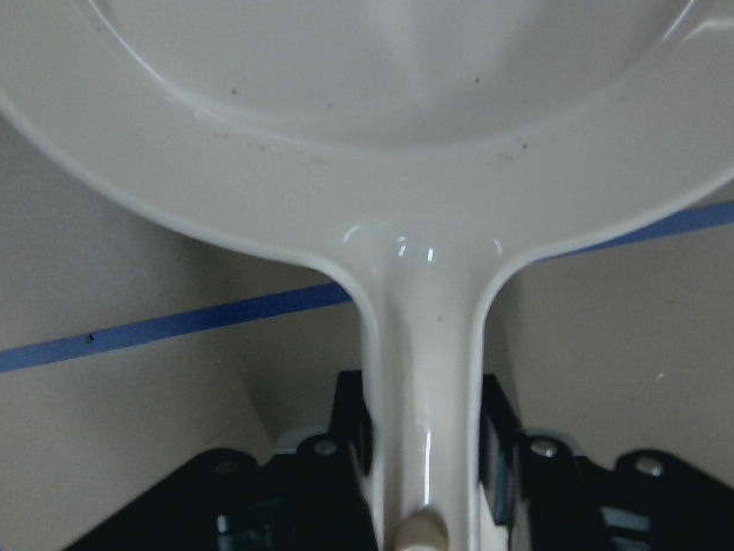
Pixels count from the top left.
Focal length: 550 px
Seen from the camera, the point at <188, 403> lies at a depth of 24.2 cm.
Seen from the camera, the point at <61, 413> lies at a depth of 24.1 cm.
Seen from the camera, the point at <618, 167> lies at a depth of 15.5 cm.
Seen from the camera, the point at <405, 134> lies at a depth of 18.1 cm.
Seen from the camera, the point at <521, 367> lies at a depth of 24.3 cm.
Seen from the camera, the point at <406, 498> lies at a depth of 14.1 cm.
